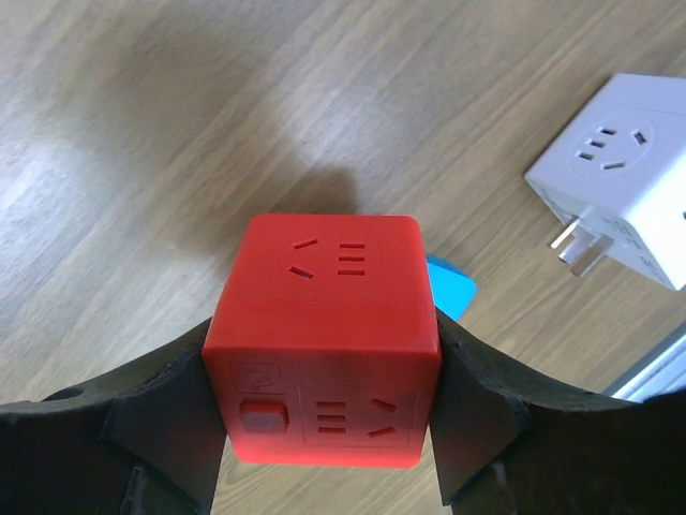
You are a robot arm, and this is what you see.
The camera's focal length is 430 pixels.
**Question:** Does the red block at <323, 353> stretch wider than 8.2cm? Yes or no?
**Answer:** No.

